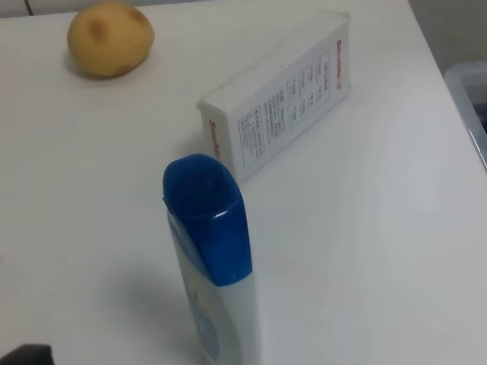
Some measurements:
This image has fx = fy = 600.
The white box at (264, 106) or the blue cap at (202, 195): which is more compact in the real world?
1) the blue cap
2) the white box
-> 1) the blue cap
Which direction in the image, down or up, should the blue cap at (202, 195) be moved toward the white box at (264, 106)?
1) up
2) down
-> 1) up
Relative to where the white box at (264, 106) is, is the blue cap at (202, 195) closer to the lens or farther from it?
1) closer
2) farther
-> 1) closer
